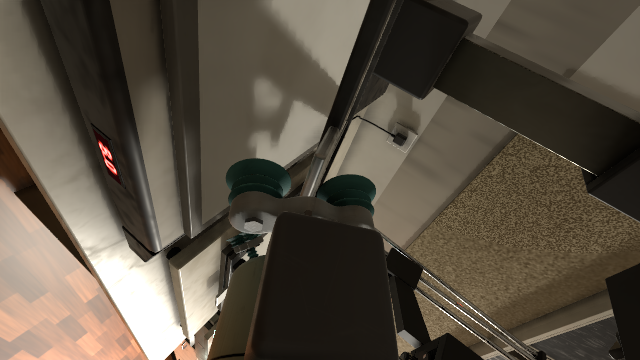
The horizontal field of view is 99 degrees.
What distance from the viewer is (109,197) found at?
0.971 feet

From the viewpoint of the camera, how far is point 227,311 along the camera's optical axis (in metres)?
0.09

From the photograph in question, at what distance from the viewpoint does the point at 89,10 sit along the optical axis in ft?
0.46

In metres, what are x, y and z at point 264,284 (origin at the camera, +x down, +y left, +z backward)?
(0.023, 0.012, -0.062)

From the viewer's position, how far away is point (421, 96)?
50.7cm

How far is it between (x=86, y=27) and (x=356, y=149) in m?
1.01

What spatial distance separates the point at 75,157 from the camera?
9.53 inches

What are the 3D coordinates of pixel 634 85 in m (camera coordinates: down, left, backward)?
(-0.213, -0.708, -0.624)

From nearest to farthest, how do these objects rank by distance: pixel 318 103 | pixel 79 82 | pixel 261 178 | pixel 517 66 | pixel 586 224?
1. pixel 261 178
2. pixel 79 82
3. pixel 318 103
4. pixel 517 66
5. pixel 586 224

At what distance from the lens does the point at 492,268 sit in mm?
1031

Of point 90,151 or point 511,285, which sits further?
point 511,285

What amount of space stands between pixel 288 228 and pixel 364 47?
0.299 feet

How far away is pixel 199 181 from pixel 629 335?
0.47 metres

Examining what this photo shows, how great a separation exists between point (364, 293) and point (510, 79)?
0.52 m

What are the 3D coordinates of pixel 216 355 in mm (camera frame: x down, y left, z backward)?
(50, 29, -78)

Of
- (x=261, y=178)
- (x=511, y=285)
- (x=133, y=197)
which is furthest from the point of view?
(x=511, y=285)

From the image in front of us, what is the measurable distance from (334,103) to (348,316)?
108mm

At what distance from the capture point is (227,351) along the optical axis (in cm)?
7.6

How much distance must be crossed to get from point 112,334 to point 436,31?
8.363ft

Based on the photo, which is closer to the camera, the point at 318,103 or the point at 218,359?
the point at 218,359

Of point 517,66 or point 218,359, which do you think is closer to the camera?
point 218,359

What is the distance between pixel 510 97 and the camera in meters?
0.46

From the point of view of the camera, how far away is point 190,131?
0.22 meters
